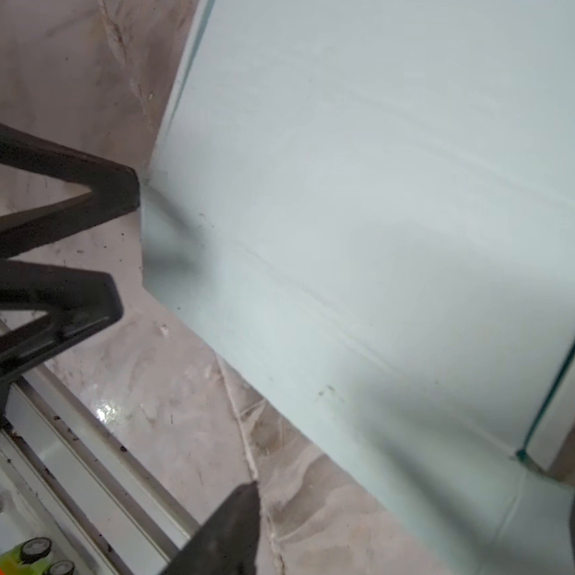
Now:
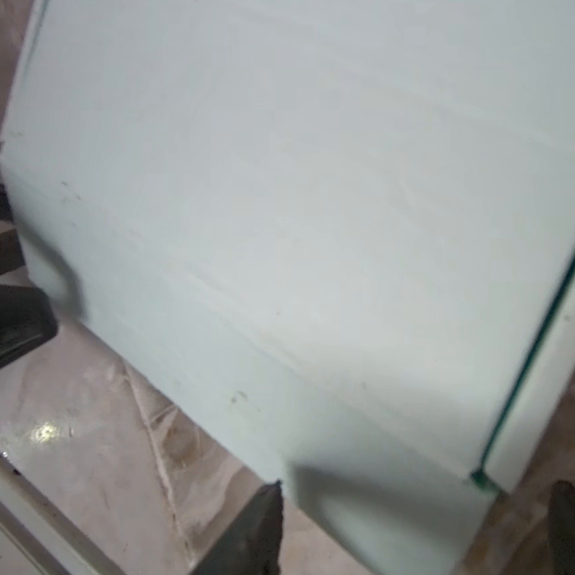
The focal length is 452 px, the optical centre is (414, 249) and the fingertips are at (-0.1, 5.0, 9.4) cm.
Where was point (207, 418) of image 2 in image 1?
[294, 410]
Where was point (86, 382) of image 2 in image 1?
[186, 378]
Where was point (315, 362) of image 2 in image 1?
[399, 363]
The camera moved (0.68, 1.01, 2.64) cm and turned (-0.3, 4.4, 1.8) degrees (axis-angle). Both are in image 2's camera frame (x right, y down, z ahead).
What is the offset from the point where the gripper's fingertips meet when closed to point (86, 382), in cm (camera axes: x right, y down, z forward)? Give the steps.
Same point in image 1: (186, 378)
Lens distortion: small
Without the rotation = (186, 378) rotated by (0.3, -4.4, -1.8) degrees = (145, 389)
Shift in x = 145 - 86 = 59 px
Pixels from centre = 145 - 414 = -269 px
Depth = (focal length * move right - pixels from centre * move ahead) / shift = (452 * 0.68 - (-269) * 2.64) / 59 = (307.36 - (-710.16)) / 59 = 1017.52 / 59 = 17.2 cm
Right of the camera: about -12.5 cm
Down from the camera: about 4.8 cm
From the fingertips = (right, down, depth) - fingertips = (-12.5, 4.8, 17.2) - (-0.1, 5.0, 9.4) = (-12.4, -0.2, 7.8) cm
Would closing now pinch that exact spot? no
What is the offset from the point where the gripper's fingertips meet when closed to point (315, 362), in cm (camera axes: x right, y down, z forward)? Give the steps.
Same point in image 1: (399, 363)
Lens distortion: small
Without the rotation = (399, 363) rotated by (0.3, -4.4, -1.8) degrees = (368, 362)
Shift in x = 368 - 315 = 53 px
Pixels from centre = 368 - 414 = -46 px
Depth = (focal length * move right - pixels from centre * move ahead) / shift = (452 * 0.68 - (-46) * 2.64) / 53 = (307.36 - (-121.44)) / 53 = 428.8 / 53 = 8.1 cm
Right of the camera = (x - centre x) * depth / focal length = (315 - 414) * 8.1 / 452 = -1.8 cm
Down from the camera = (y - centre y) * depth / focal length = (362 - 249) * 8.1 / 452 = 2.0 cm
From the fingertips = (right, down, depth) - fingertips = (-1.8, 2.0, 8.1) - (-0.1, 5.0, 9.4) = (-1.7, -3.0, -1.3) cm
Would closing now pinch that exact spot? no
